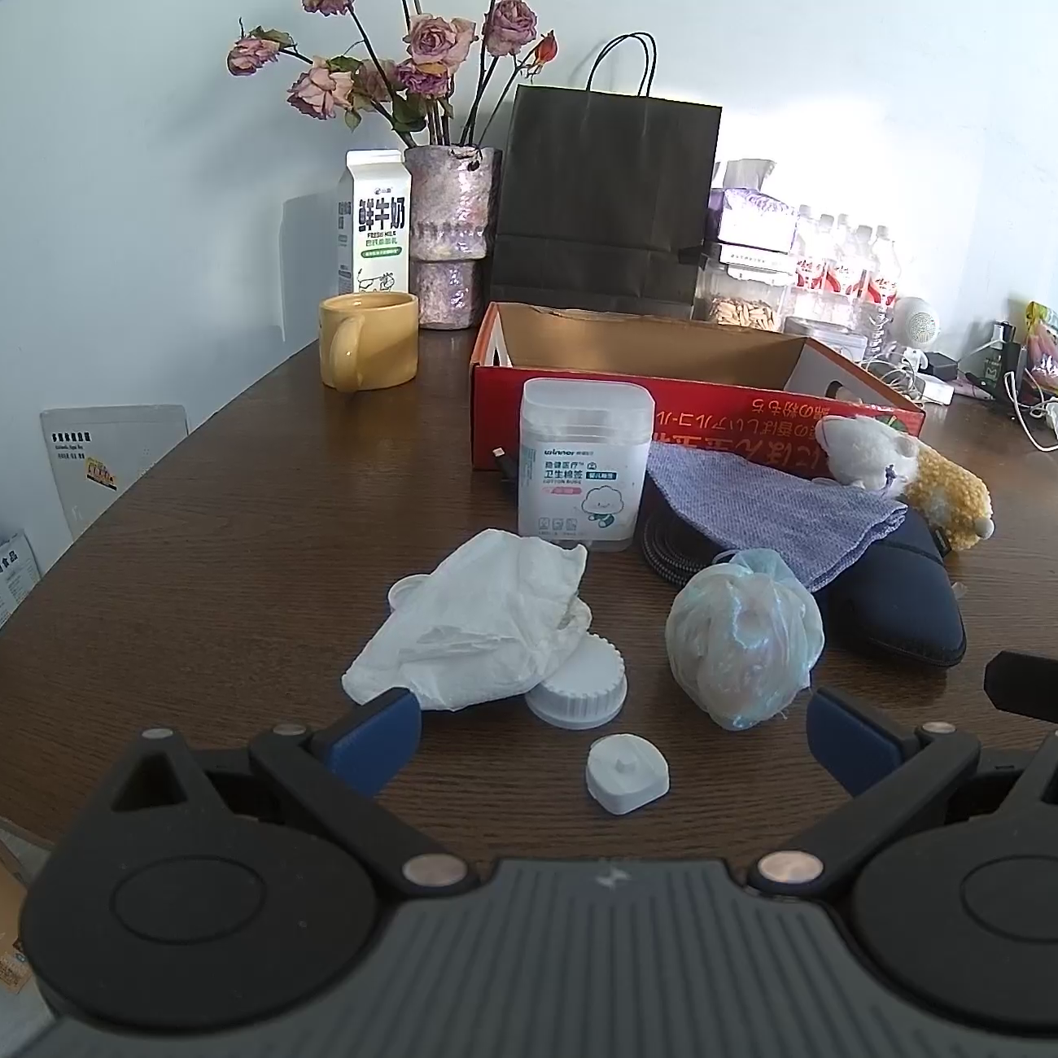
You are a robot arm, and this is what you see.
Which way would a fan aimed from the white ribbed lid at the yellow mug push the air, left or right as seen by the camera?
Left
If a robot correctly reported which side of the cotton-swab jar the purple cloth pouch is on, what did it report, right or left?
Right
If the purple cloth pouch were exchanged with the yellow mug, would the purple cloth pouch have to travel leftward in the camera's view?
Yes
Subtracting the camera distance of the plush toy from that of the small white cap at (x=627, y=774), is the result negative or positive?
Negative
Which fits the blank to make this true, closer to or farther from: 'the small white cap at (x=627, y=774) is ___ the camera than the plush toy'?
Closer to
After rotating the image 180 degrees, would the purple cloth pouch be shown higher than the yellow mug?
Yes
